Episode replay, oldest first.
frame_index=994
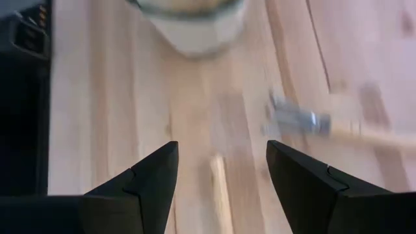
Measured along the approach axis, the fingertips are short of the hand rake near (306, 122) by 0.101 m.
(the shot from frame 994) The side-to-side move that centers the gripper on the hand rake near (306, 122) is 0.089 m to the right.
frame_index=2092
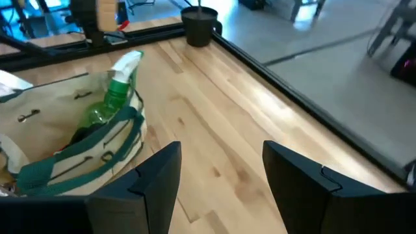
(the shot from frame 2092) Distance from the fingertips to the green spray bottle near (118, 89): 0.278 m.
